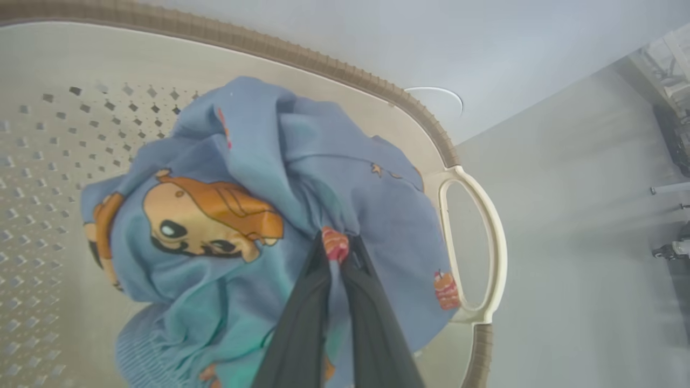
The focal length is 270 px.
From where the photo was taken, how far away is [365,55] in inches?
6.70

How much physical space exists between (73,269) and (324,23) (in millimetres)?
251

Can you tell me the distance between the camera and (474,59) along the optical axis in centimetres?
18.7

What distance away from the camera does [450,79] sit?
0.670ft

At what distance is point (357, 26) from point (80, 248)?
26.0 cm

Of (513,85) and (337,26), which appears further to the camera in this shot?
(513,85)

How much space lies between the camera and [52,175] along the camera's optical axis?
155mm

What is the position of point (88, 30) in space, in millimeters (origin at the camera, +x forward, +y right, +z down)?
(121, -126, -77)

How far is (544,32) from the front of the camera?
0.559 ft

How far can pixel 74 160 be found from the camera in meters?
0.162

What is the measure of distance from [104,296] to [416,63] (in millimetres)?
293

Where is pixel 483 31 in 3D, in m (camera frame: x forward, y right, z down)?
(0.165, 0.089, -0.099)

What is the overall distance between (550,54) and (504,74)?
32 millimetres

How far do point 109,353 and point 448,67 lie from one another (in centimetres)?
32.7

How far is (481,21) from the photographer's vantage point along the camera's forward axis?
157mm

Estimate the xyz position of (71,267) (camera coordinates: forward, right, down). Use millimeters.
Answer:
(188, -206, 61)

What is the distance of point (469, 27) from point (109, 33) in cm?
20.0

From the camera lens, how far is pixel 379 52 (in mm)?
170

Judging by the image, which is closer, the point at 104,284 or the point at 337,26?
the point at 337,26

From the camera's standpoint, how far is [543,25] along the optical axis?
0.543 ft

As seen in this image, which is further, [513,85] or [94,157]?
[513,85]
